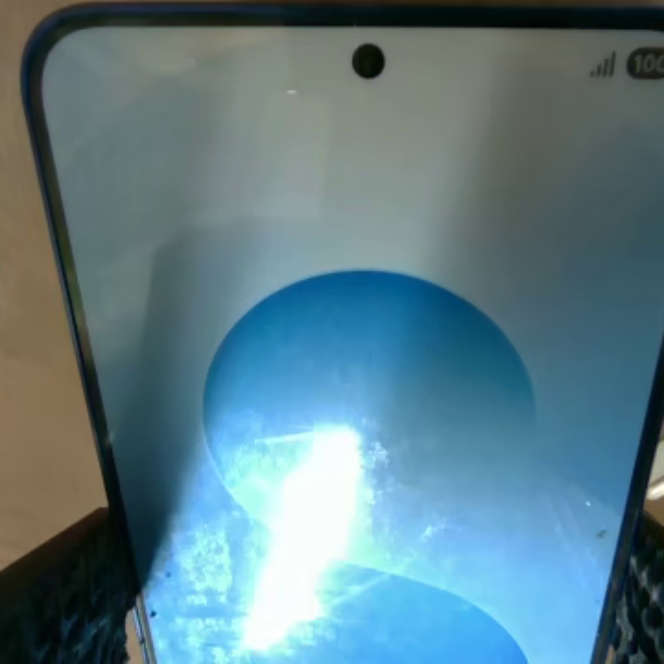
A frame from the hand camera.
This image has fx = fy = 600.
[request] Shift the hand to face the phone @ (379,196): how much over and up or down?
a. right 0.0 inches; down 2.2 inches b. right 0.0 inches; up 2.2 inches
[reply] b. right 0.0 inches; up 2.2 inches
